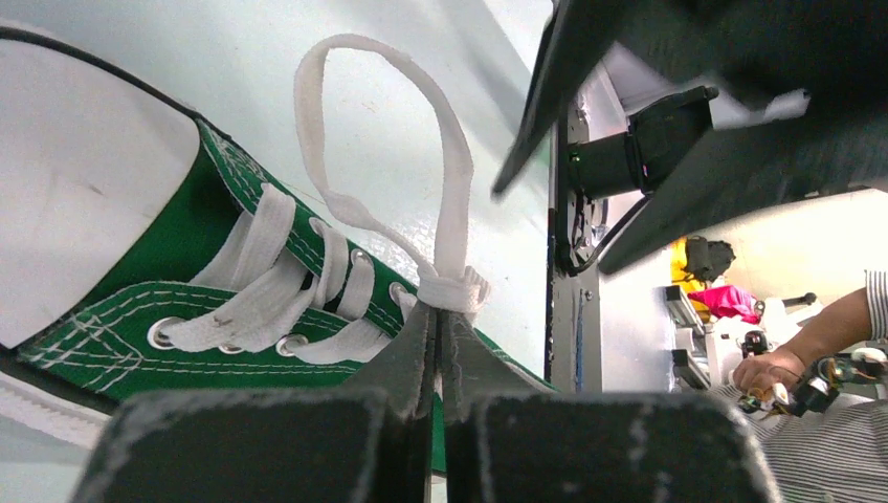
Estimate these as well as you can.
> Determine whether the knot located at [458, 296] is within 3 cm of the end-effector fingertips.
Yes
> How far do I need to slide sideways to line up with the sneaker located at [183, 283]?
Looks like 0.06 m to the left.
